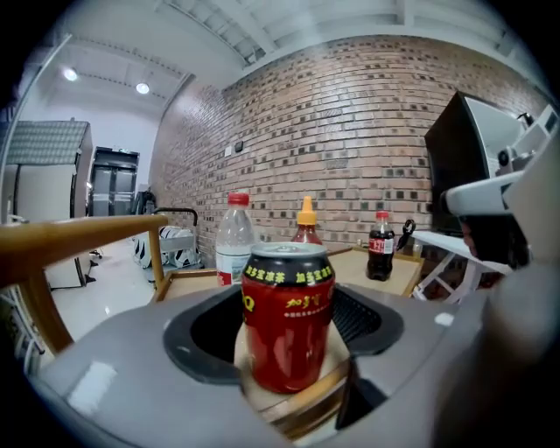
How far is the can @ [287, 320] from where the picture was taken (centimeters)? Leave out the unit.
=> 7.6
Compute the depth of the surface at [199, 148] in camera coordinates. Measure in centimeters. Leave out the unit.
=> 145.0
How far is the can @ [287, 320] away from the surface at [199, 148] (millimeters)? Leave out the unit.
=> 2038
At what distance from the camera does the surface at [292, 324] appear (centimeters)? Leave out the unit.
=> 7.6
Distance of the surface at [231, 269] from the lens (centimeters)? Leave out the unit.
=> 17.6
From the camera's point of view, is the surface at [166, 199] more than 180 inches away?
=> No
